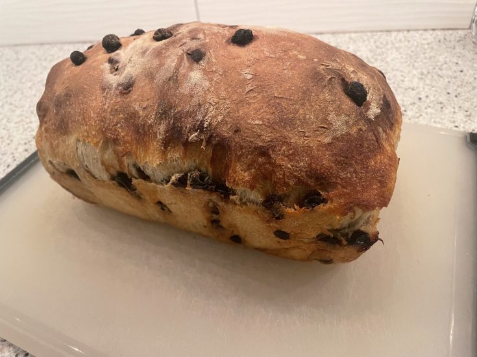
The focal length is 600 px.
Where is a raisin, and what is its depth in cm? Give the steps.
Pixel: (312, 199)
Endpoints: (298, 205), (322, 196)
Span in the image = √((322 − 298)² + (205 − 196)²) = 26 px
Physical span ≈ 1.5 cm
Depth = focal length × physical span / span in the image = 600 × 1.5 / 26 = 34.6 cm
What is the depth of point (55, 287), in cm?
42.5
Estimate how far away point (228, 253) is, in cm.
42.9
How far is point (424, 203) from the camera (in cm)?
44.1
